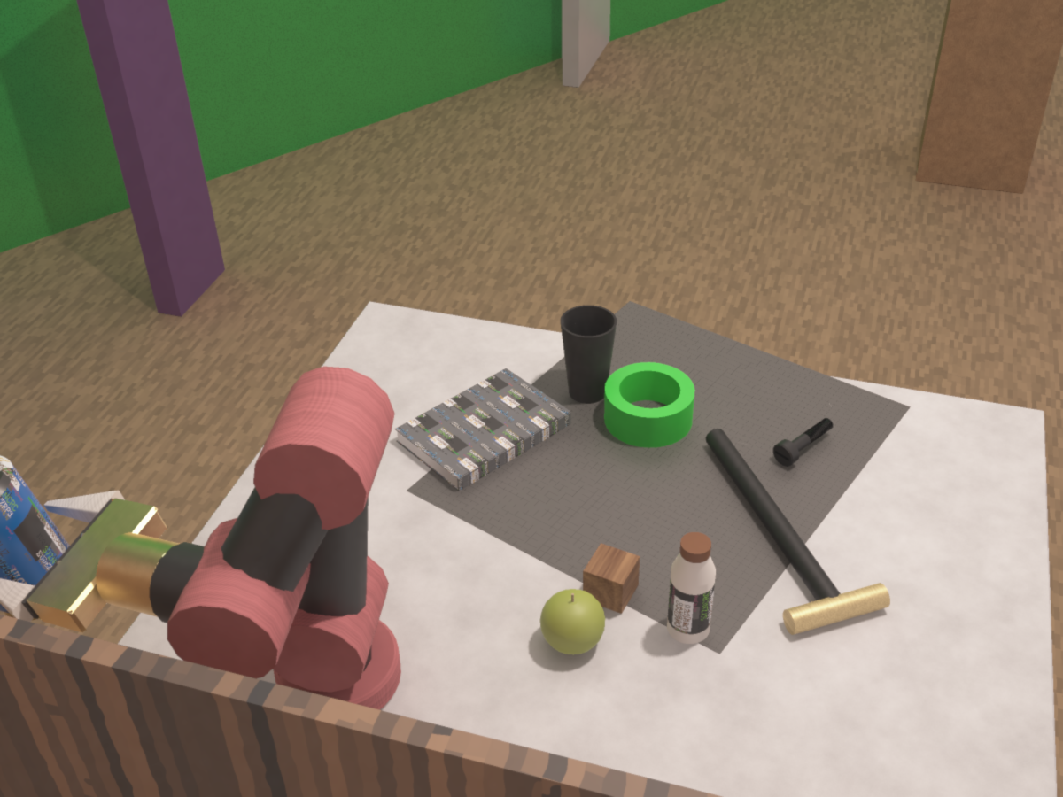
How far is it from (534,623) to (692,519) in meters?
0.24

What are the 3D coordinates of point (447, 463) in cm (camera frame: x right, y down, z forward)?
(-9.9, 7.7, 142.4)

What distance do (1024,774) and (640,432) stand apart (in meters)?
0.57

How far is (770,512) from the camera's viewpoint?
1.34 metres

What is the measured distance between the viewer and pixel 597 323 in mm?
1524

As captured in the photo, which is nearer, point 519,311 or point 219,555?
point 219,555

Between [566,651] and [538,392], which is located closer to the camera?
[566,651]

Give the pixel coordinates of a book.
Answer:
(483, 428)

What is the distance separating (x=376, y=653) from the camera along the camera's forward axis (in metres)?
1.18

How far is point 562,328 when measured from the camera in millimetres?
1478

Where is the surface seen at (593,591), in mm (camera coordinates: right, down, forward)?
(65, 203, 1261)

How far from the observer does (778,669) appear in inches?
47.32

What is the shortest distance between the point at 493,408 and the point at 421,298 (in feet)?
5.89

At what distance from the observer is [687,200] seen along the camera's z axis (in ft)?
11.97

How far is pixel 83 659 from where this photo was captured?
873 mm

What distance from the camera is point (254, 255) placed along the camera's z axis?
3.45 metres

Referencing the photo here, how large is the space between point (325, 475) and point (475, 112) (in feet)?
11.06

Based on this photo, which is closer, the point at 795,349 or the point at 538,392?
the point at 538,392
